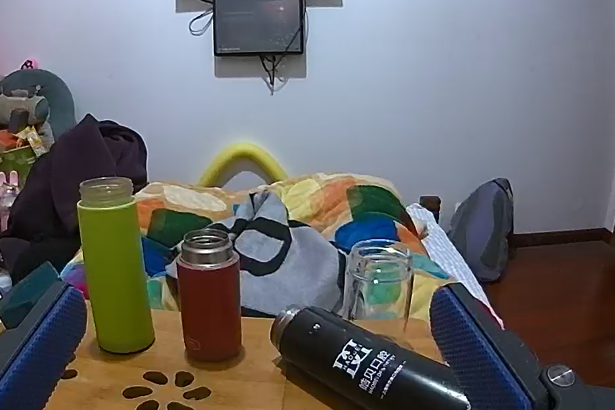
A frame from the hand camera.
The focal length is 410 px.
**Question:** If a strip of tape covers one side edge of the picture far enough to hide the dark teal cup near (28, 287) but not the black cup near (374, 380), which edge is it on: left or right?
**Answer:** left

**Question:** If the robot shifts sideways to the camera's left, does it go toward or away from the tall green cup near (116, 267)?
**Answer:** toward

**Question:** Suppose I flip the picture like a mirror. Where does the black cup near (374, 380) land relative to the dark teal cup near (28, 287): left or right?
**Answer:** left

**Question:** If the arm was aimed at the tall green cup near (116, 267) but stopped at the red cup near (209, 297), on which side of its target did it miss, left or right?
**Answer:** right

